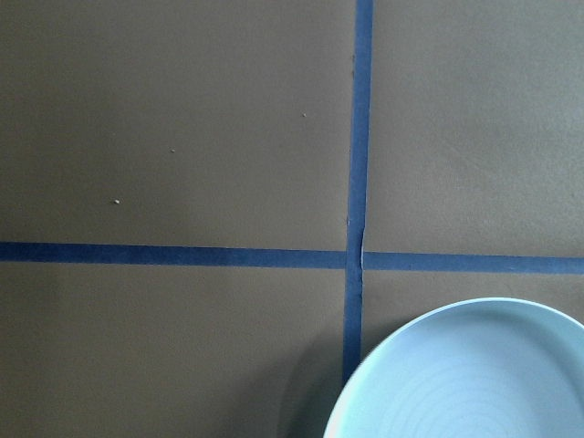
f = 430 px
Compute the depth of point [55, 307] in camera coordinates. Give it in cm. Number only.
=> 22.2
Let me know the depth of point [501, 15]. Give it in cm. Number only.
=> 25.2
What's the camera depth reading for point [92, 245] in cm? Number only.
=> 22.4
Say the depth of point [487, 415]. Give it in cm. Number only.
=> 24.4
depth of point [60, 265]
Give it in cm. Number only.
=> 22.2
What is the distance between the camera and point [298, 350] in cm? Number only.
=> 23.7
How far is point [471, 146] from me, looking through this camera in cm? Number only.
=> 24.9
